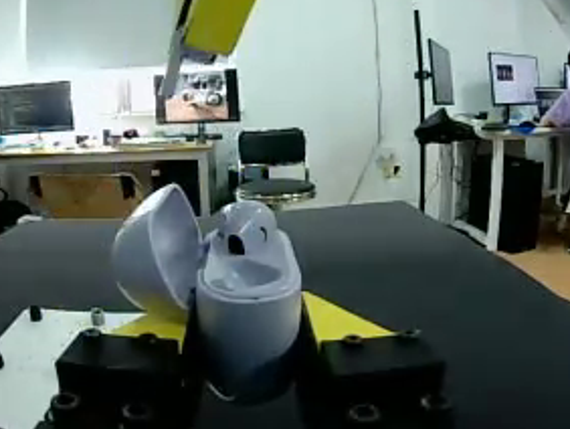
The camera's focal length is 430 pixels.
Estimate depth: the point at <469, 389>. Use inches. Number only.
9.6
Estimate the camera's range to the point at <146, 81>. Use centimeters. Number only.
264.9
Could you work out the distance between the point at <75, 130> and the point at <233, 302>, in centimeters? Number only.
294.9
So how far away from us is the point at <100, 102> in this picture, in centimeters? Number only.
264.5
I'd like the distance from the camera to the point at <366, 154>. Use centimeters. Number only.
293.7
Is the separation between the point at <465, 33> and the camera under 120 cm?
no
